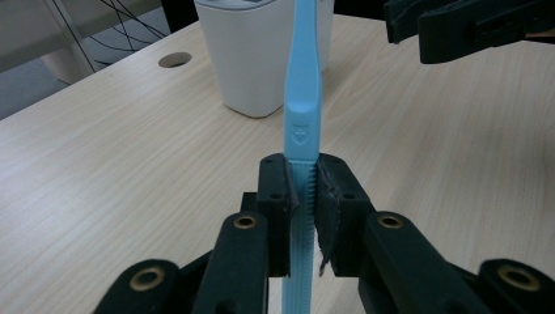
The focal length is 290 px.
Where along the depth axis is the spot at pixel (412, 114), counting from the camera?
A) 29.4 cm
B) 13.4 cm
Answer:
A) 29.4 cm
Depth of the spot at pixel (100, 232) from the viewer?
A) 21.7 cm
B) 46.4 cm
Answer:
A) 21.7 cm
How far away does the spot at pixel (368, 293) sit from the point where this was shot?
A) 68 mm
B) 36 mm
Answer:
A) 68 mm
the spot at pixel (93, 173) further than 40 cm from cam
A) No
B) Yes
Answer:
A) No
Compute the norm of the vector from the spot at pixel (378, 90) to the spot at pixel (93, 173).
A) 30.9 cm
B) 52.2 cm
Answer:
A) 30.9 cm
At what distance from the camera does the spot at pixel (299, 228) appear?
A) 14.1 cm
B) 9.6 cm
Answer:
B) 9.6 cm
